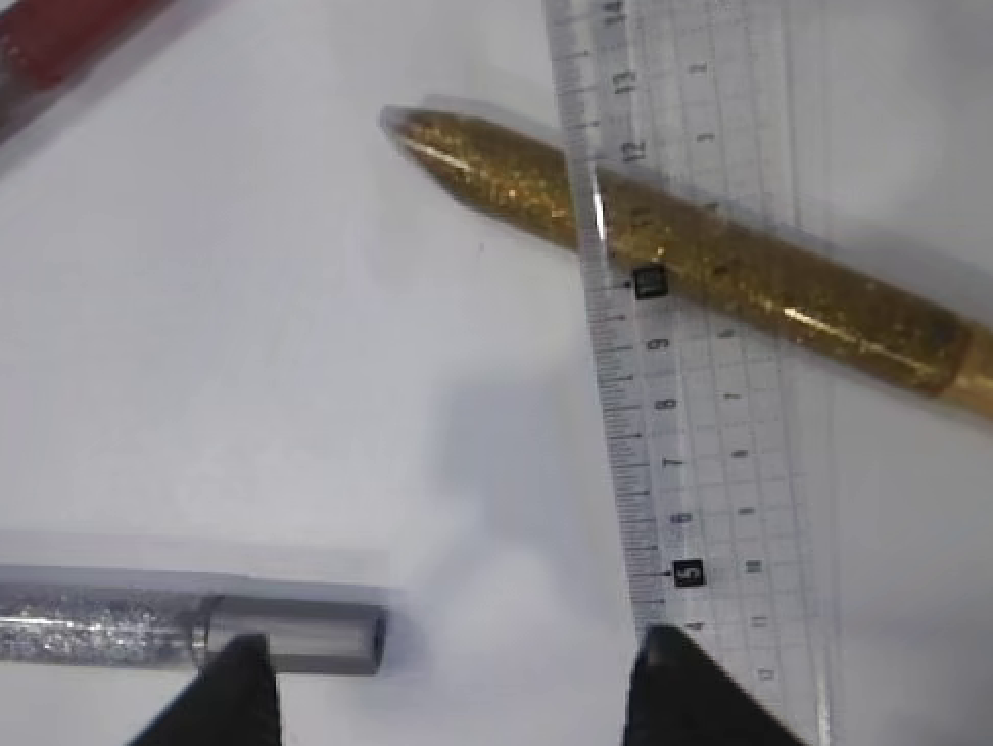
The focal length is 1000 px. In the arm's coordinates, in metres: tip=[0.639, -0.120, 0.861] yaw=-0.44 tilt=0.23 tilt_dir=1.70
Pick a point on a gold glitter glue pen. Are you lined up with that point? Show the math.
Gold glitter glue pen: pixel (699, 262)
Where the gripper would land: (483, 512)
Offset right in the image ≈ 0.034 m
Offset up in the image ≈ 0.045 m
Image right, in the arm's axes = (cos(yaw), sin(yaw)) = (cos(-0.44), sin(-0.44)) = (0.905, -0.426)
Image up, in the arm's axes = (-sin(yaw), cos(yaw)) = (0.426, 0.905)
Move = offset right · image right + offset up · image up = 0.034 · (0.905, -0.426) + 0.045 · (0.426, 0.905) = (0.050, 0.026) m
New position = tip + move = (0.639, -0.120) + (0.050, 0.026) = (0.689, -0.094) m
Length of the move = √(0.050² + 0.026²) = 0.056 m
Lined up (within 0.02 m)? 0.056 ≥ 0.02, so no
